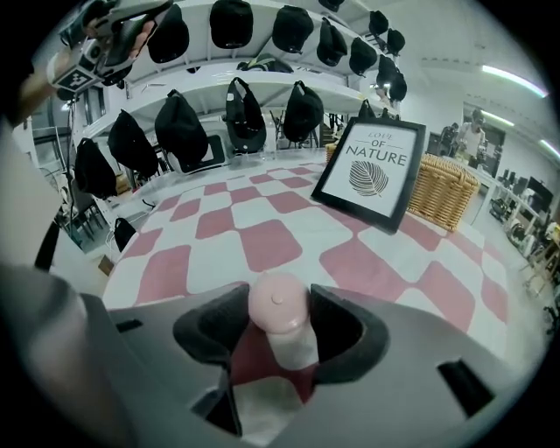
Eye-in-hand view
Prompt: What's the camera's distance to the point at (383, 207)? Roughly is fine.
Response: 16 centimeters

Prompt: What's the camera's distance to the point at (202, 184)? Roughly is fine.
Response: 40 centimeters

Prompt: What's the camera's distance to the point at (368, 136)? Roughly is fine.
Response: 19 centimeters

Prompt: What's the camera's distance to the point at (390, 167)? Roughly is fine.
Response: 16 centimeters

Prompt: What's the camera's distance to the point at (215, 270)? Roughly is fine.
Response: 13 centimeters

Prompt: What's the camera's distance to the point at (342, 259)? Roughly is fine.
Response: 13 centimeters

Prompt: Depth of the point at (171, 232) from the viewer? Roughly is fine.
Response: 19 centimeters

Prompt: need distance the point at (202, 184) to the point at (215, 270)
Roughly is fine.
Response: 38 centimeters

